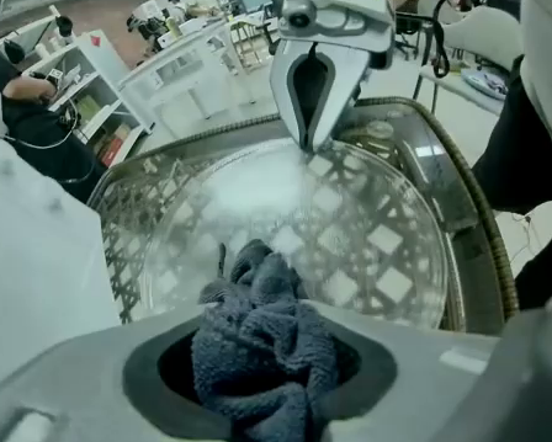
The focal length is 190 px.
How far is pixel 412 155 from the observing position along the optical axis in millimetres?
172

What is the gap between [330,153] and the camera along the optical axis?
0.657 ft

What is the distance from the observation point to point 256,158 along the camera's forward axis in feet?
0.717

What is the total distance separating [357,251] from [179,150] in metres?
0.310

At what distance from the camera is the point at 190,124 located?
1755 millimetres

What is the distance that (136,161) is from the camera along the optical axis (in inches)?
12.50

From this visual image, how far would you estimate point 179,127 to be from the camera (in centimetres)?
180.5

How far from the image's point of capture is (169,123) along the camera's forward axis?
1928 mm

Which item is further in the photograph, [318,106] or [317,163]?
[317,163]

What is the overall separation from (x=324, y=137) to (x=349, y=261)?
0.379 ft

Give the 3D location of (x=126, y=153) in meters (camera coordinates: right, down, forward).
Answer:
(-1.673, -0.758, 1.631)

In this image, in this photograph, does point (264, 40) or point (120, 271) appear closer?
point (120, 271)

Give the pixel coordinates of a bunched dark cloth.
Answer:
[256, 383]

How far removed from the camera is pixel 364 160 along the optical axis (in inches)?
7.23

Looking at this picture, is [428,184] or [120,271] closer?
[428,184]

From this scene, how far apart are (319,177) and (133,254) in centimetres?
25.7

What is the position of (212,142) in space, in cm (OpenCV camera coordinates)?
(-9.9, -12.4, 26.6)

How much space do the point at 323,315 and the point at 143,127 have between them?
2722mm
